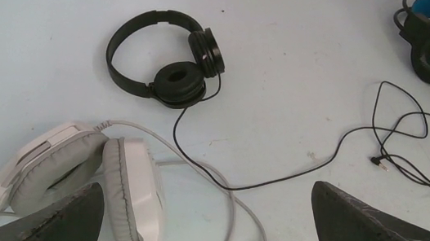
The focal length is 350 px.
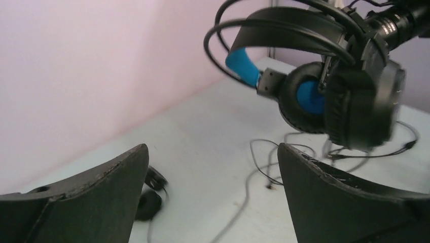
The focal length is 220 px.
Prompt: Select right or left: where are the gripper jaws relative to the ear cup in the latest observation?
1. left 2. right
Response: 1

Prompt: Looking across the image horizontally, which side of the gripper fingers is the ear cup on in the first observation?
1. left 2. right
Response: 1

